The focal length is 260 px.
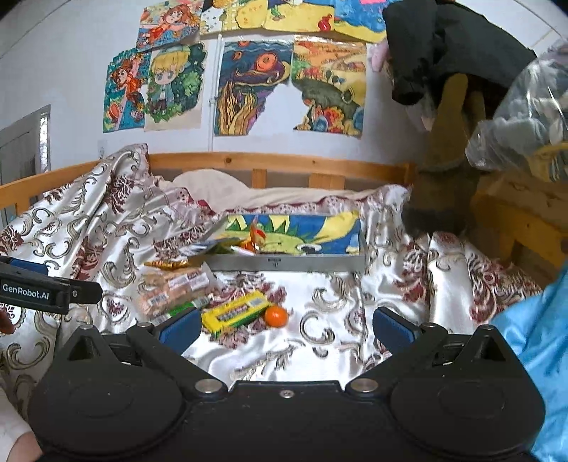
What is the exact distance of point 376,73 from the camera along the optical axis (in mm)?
751

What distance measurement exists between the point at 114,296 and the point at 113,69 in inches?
41.95

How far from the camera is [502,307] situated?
270 mm

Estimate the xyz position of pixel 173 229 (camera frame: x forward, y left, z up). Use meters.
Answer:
(0.692, 0.319, 0.046)

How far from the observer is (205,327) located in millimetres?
351

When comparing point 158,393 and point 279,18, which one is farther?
point 279,18

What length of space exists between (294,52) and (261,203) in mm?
559

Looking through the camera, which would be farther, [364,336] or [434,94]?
[434,94]

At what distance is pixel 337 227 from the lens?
26.08 inches

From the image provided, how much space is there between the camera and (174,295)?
1.215 feet

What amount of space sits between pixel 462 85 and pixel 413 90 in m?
0.115

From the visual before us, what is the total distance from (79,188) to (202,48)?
2.197 feet

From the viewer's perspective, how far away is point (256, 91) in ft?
2.678

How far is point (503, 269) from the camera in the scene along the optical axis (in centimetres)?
31.1

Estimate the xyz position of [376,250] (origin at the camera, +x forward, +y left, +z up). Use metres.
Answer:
(0.536, -0.185, -0.011)

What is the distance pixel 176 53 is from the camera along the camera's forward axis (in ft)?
2.503

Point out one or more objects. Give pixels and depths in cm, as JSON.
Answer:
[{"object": "tray", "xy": [284, 264], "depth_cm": 48.3}]

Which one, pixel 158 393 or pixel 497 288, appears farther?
pixel 497 288
